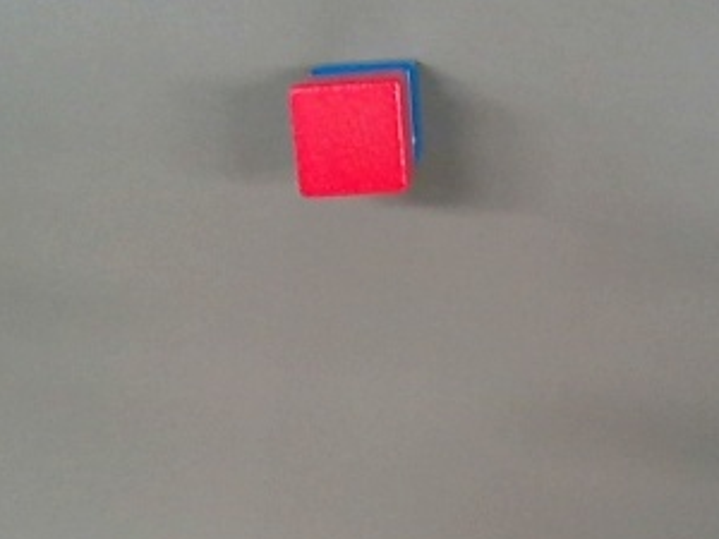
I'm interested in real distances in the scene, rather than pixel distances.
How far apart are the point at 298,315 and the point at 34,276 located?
0.518ft

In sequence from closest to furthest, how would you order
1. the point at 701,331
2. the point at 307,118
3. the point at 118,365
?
the point at 307,118 → the point at 701,331 → the point at 118,365

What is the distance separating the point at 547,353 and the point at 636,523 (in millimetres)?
129

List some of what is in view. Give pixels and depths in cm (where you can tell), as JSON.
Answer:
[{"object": "blue block", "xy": [415, 118]}, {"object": "red block", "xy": [351, 132], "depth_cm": 41.7}]

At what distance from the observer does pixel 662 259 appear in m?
0.514

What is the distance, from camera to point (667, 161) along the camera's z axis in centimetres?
49.9

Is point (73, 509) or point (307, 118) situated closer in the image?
point (307, 118)

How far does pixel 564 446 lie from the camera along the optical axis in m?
0.552

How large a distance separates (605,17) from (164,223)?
264 millimetres

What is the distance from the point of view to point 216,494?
588mm

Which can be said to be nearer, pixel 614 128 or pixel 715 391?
pixel 614 128

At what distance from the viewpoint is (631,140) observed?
1.636 feet

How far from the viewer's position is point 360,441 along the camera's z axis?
1.856 ft

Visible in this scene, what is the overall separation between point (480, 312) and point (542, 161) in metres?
0.092

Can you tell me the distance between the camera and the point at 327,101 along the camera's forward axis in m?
0.415

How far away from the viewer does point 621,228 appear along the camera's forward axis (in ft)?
1.679

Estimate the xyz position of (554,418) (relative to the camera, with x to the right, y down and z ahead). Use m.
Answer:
(0.117, 0.089, 0.547)

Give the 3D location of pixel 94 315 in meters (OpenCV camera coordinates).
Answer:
(-0.157, 0.028, 0.562)
